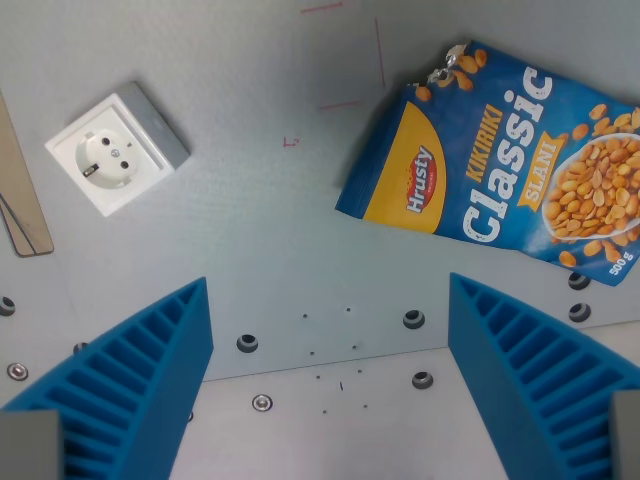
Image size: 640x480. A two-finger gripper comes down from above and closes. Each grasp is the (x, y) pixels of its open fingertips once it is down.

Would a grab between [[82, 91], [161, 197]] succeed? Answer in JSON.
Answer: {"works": true}

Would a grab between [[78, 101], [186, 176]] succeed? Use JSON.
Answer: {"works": true}

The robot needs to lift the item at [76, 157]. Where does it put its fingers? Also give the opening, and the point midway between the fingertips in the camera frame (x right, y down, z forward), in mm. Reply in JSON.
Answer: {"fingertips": [[91, 93], [151, 198]], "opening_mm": 80, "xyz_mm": [-140, -69, 424]}

